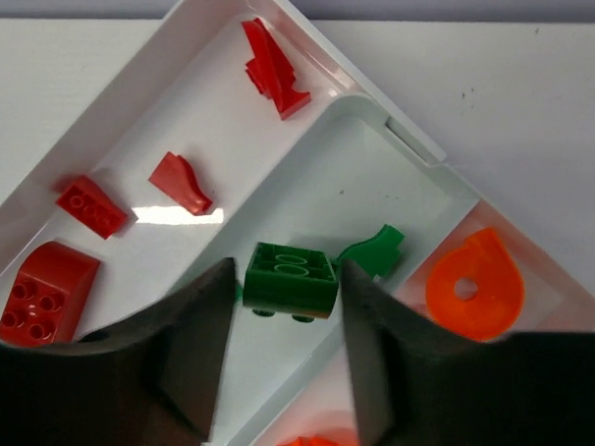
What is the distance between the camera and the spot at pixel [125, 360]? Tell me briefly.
Its depth is about 5.9 centimetres.
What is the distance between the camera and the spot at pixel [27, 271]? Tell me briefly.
Its depth is about 20.3 centimetres.
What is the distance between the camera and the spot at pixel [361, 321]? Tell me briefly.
Its depth is about 9.5 centimetres.
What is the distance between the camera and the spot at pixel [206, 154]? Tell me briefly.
Its depth is about 21.3 centimetres.
